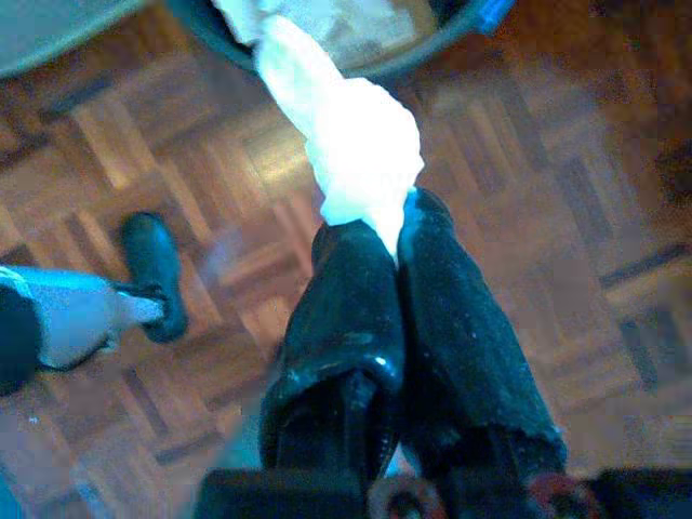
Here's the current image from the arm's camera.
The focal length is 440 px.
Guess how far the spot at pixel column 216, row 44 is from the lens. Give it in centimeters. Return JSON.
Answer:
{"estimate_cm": 36.2}
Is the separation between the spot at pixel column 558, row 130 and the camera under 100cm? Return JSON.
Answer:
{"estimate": true}
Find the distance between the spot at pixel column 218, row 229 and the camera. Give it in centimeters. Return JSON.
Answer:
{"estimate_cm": 66.2}
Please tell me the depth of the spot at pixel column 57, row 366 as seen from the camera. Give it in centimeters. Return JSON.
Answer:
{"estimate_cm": 34.6}
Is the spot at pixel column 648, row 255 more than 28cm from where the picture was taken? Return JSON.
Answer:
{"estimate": true}
